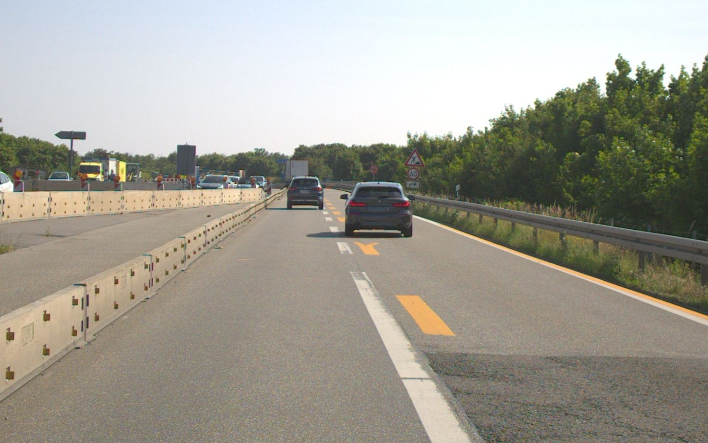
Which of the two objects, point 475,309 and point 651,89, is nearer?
point 475,309

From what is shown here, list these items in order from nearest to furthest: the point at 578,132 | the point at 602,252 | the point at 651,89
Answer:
1. the point at 602,252
2. the point at 651,89
3. the point at 578,132

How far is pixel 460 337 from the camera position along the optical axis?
15585 millimetres

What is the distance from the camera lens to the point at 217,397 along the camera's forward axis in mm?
10916

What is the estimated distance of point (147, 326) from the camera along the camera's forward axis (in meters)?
16.0

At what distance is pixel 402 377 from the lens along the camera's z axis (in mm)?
12182

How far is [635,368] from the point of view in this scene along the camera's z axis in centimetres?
1335

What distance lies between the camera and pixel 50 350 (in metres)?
11.9

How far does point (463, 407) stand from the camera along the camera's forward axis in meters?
10.7

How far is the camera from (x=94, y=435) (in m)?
9.26

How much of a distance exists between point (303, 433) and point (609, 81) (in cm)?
6221

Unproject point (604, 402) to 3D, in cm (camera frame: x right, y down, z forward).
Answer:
(174, 125, 1118)

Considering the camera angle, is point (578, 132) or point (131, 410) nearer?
point (131, 410)

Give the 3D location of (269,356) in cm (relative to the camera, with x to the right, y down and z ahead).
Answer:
(-71, 113, 1351)

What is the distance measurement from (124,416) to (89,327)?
3.74 meters

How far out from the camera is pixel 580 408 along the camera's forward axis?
10.9m

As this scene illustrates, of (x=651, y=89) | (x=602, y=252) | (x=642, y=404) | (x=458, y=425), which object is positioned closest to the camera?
(x=458, y=425)

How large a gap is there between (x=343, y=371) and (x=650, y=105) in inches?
1730

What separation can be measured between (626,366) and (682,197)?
2798 cm

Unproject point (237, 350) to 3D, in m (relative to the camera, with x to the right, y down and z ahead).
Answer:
(-1.02, 1.12, 14.03)

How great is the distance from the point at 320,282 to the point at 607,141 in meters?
32.7

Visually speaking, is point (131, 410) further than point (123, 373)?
No

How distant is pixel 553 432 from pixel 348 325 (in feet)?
22.0
